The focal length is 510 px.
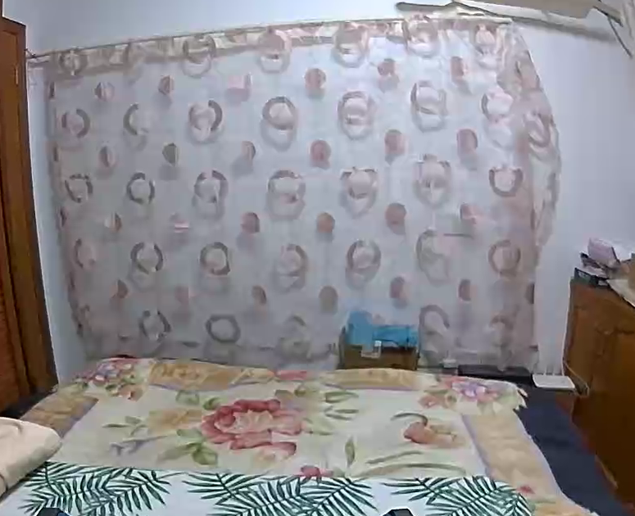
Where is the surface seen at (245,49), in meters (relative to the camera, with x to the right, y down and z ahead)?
(-0.263, -0.905, 2.034)

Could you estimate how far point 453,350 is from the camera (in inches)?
81.78

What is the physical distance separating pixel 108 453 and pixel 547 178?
76.30 inches

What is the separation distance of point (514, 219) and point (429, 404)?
106.7 centimetres

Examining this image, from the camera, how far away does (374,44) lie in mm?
2003

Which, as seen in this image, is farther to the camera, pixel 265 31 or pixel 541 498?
pixel 265 31

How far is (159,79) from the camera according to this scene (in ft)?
6.756

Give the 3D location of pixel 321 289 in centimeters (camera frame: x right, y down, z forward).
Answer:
(1.6, 13.1, 211.8)

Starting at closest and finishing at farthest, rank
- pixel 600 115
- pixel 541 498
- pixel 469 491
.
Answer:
pixel 469 491 → pixel 541 498 → pixel 600 115

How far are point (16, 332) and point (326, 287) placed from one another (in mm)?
1241

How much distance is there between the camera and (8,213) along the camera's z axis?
125.4cm

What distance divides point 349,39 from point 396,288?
1.064 meters

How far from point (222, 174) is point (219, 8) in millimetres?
771

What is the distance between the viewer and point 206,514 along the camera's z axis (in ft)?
1.310

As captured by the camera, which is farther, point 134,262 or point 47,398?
point 134,262

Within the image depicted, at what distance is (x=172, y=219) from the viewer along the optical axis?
6.936 ft

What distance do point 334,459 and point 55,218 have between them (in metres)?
1.794

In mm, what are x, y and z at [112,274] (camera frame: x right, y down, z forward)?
(-908, 52, 2149)

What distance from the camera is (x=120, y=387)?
50.45 inches

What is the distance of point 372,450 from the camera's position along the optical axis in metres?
1.035

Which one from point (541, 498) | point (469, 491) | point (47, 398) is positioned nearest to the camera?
point (469, 491)

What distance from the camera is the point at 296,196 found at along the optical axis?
2092 mm

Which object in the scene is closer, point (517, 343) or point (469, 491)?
point (469, 491)
